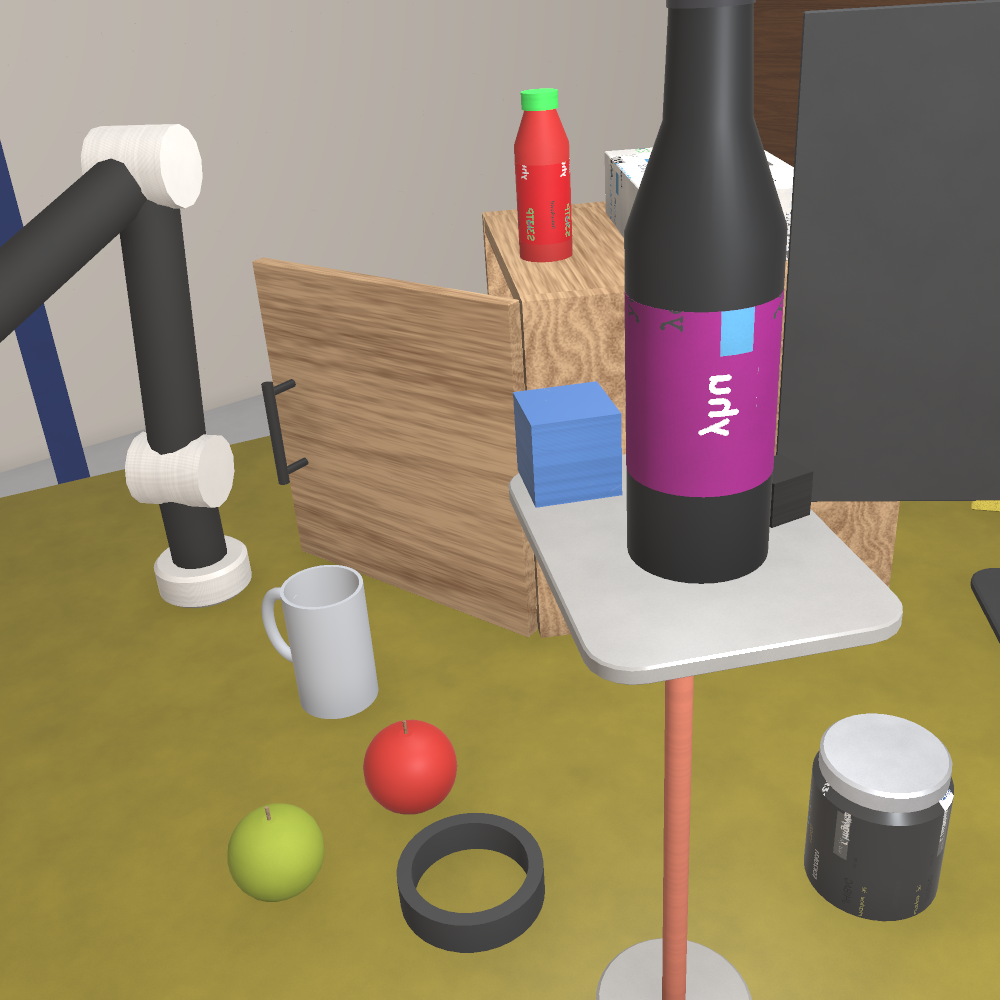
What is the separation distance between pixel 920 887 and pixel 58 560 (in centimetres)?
88.6

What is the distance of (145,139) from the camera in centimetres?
89.1

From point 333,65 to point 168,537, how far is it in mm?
2976

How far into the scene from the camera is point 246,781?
0.82m

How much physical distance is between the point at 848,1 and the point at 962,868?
12.742 ft

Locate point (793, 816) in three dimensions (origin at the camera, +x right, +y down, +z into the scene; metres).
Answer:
(0.204, 0.220, 0.749)

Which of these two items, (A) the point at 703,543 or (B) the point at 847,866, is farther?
(B) the point at 847,866

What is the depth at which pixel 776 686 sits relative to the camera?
2.877ft

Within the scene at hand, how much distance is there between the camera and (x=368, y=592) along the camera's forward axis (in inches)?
41.08

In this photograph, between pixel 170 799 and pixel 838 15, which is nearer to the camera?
pixel 838 15

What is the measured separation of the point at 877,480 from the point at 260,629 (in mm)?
559

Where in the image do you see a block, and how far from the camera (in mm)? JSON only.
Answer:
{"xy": [568, 443], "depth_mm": 495}

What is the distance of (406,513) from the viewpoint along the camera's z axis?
3.244ft

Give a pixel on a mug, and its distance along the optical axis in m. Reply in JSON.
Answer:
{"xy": [326, 639], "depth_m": 0.840}

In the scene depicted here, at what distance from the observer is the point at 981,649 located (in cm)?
90.3

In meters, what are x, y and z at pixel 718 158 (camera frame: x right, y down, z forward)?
(0.075, -0.118, 0.372)

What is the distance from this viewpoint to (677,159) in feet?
1.24

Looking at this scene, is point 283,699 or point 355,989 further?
point 283,699

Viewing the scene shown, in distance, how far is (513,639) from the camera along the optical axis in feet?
3.15
